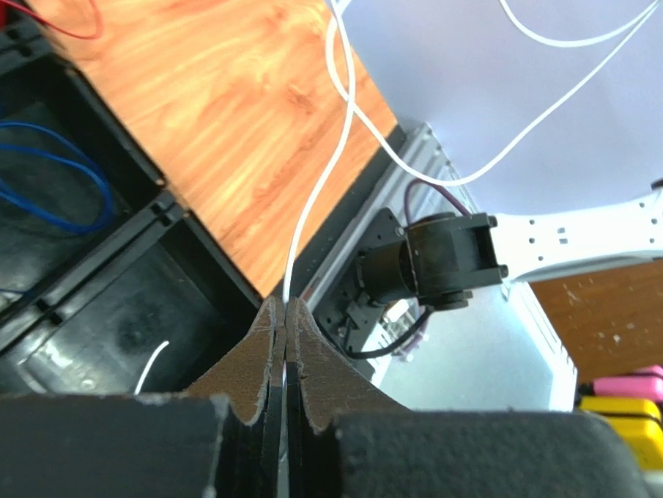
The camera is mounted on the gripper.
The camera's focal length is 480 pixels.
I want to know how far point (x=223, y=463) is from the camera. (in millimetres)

35 mm

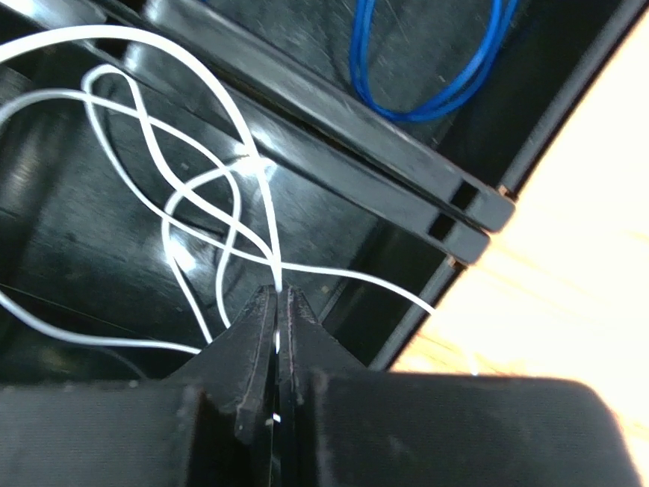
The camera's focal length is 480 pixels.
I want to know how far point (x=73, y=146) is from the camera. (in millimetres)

163 mm

